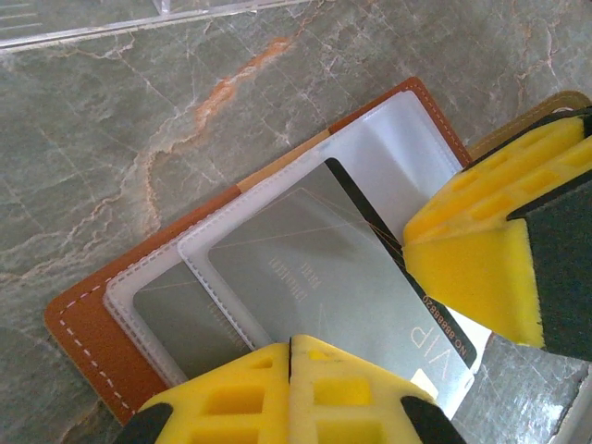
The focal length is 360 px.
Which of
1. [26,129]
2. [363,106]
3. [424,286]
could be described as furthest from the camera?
[363,106]

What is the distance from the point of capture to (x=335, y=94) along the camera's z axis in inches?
5.57

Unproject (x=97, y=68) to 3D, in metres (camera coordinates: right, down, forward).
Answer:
(-0.055, -0.044, 0.102)

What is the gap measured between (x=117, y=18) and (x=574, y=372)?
0.763 ft

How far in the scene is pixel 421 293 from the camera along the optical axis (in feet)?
0.405

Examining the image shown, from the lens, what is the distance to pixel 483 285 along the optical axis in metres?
0.094

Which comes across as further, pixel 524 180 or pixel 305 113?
pixel 305 113

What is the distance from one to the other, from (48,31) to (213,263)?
7.7 centimetres

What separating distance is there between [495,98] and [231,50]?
0.489ft

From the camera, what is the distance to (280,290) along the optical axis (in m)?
0.103

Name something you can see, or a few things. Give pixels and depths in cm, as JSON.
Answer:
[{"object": "card holder", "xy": [81, 319], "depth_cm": 8.3}, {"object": "black card", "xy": [434, 336], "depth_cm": 12.1}]

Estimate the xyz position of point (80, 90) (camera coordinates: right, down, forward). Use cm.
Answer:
(-5.8, -3.6, 9.8)

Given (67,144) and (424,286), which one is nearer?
(67,144)

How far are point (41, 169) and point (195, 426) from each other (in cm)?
7.3

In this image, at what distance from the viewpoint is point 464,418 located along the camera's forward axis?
13.1cm

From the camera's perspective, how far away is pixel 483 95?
19.0cm

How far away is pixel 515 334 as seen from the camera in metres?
0.091

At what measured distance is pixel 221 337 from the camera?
93 mm
